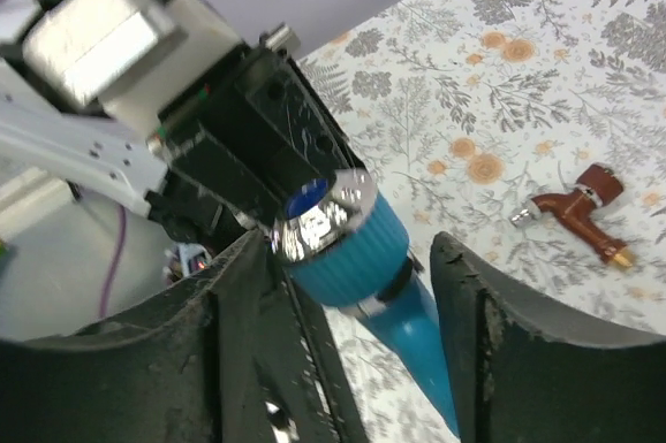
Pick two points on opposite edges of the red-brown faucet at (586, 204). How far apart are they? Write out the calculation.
True size: about 6.9 cm
Endpoints: (575, 233), (603, 166)
Apparent size = sqrt((603 - 575)^2 + (233 - 166)^2) = 73 px
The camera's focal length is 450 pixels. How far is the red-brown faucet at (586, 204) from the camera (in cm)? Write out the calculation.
Depth = focal length * true size / apparent size = 450 * 6.9 / 73 = 42.5 cm
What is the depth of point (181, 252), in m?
0.613
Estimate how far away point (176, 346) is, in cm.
7.2
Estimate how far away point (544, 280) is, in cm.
43.0
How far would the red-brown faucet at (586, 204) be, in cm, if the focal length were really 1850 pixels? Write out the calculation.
Depth = focal length * true size / apparent size = 1850 * 6.9 / 73 = 174.9 cm
